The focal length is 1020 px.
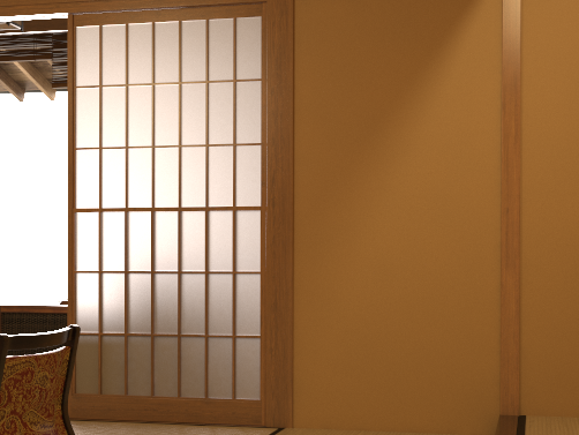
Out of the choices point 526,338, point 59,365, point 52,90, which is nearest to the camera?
point 59,365

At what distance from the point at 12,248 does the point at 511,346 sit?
33.6 ft

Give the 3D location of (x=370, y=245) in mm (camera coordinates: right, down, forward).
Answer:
(362, 124, 4550)

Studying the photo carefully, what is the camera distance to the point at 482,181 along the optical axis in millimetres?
4450

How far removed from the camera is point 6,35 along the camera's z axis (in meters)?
6.93

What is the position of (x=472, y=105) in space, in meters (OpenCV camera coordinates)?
(0.79, -0.48, 4.48)

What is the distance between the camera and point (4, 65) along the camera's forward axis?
27.4 ft

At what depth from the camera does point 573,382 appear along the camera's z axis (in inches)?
170

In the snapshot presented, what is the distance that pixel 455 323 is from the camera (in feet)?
14.6

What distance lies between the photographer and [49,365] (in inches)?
117

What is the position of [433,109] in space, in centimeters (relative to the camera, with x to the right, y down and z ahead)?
(63, -47, 452)

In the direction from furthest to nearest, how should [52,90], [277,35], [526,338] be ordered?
1. [52,90]
2. [277,35]
3. [526,338]

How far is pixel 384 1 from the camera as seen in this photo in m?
4.59

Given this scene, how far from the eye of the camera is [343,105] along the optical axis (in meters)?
4.61

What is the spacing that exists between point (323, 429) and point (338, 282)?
665 millimetres

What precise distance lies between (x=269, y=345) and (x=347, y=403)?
0.44 m

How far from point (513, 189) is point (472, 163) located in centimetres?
21

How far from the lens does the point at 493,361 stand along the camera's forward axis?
14.4ft

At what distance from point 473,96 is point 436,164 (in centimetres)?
33

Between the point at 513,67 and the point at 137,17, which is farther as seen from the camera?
the point at 137,17

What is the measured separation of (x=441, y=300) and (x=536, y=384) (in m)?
0.54

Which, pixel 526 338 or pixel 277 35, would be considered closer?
pixel 526 338
